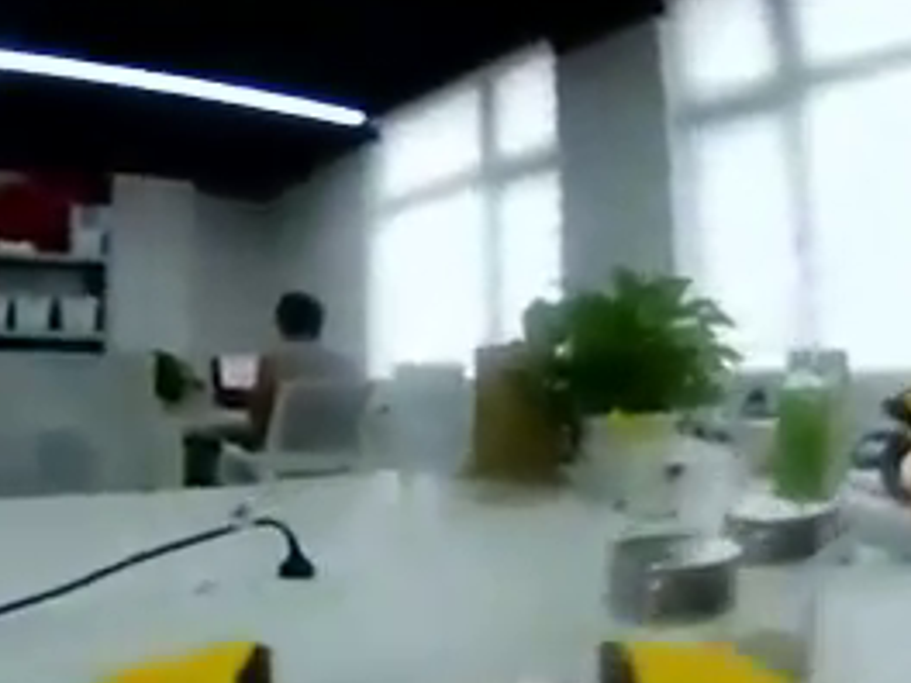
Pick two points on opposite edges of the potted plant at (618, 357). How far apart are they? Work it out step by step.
Actual span ≈ 32.1 cm
Endpoints: (558, 423), (689, 281)
Span in the image = √((689 - 558)² + (423 - 281)²) = 193 px
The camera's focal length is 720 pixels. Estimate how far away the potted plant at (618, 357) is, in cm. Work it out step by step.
Depth = focal length · actual span / span in the image = 720 · 32.1 / 193 = 119.8 cm
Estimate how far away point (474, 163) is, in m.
4.072
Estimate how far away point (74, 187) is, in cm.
500.0
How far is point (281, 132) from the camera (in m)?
5.491
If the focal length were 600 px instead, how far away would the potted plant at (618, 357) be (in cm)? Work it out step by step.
Depth = focal length · actual span / span in the image = 600 · 32.1 / 193 = 99.8 cm
